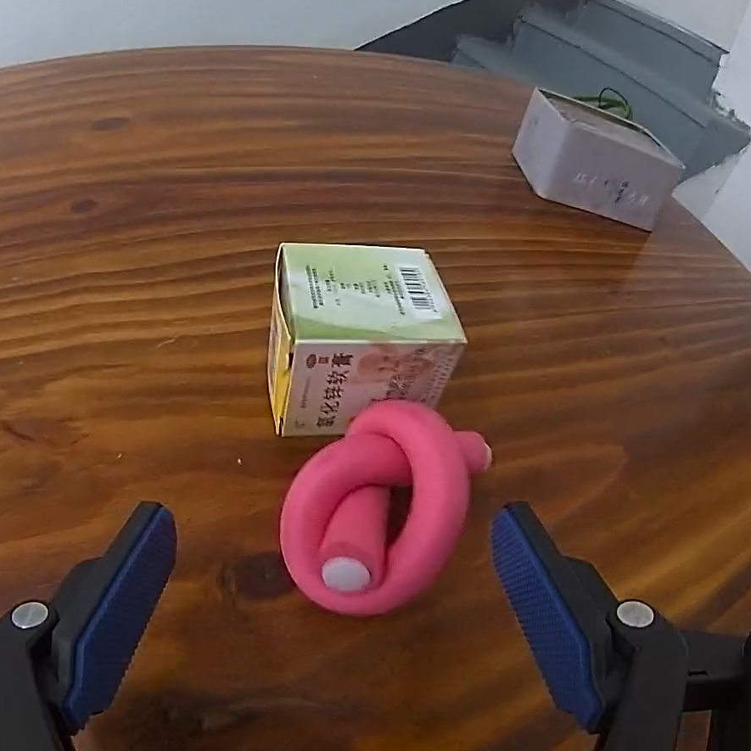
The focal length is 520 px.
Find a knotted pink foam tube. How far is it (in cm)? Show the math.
Pixel: (332, 529)
Endpoints: (325, 608), (428, 409)
Span in pixels = sqrt((428 - 325)**2 + (608 - 409)**2) = 224 px
Physical span ~ 5.8 cm
Distance = focal length * physical span / span in pixels = 520 * 5.8 / 224 = 13.5 cm
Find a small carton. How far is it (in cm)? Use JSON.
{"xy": [365, 327], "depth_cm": 14.2}
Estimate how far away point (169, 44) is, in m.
1.36
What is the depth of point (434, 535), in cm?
12.1
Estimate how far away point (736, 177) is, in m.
1.01
